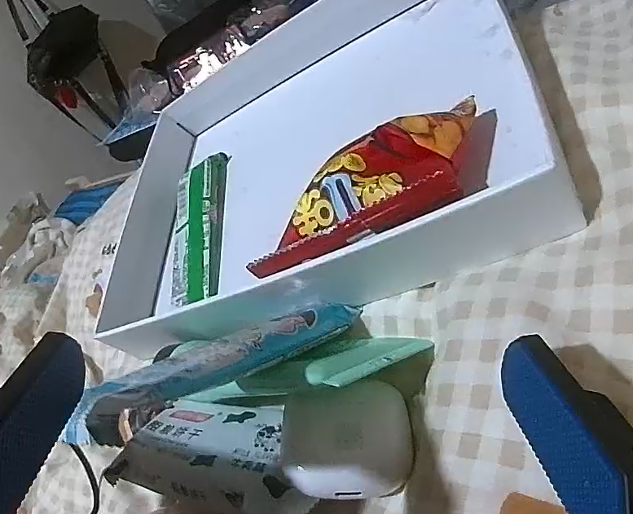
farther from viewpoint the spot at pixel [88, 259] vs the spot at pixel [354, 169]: the spot at pixel [88, 259]
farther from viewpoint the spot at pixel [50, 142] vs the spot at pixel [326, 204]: the spot at pixel [50, 142]
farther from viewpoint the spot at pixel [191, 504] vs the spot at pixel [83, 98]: the spot at pixel [83, 98]
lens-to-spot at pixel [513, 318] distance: 0.148 metres
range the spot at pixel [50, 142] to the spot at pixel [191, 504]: 1.620 metres
